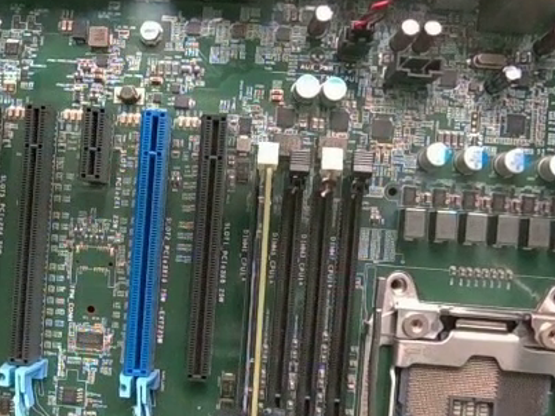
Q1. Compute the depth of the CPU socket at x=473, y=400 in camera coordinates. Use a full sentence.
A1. The range from the camera to the CPU socket at x=473, y=400 is 7.5 in.

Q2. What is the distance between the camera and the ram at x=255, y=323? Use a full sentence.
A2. The distance from the camera to the ram at x=255, y=323 is 7.3 in.

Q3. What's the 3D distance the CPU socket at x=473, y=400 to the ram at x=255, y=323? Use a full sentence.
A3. The CPU socket at x=473, y=400 and the ram at x=255, y=323 are 3.1 in apart.

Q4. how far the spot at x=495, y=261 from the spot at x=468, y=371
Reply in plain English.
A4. Straight-line distance, the spot at x=495, y=261 to the spot at x=468, y=371: 1.5 in.

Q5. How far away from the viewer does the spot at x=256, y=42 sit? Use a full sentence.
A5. Relative to the camera, the spot at x=256, y=42 sits at a depth of 7.7 in.

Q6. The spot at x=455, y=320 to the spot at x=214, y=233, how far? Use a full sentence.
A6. Measured point to point, the spot at x=455, y=320 and the spot at x=214, y=233 are 3.5 in apart.

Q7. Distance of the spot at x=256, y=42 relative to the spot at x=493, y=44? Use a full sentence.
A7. The vector from the spot at x=493, y=44 to the spot at x=256, y=42 has a length of 3.3 in.

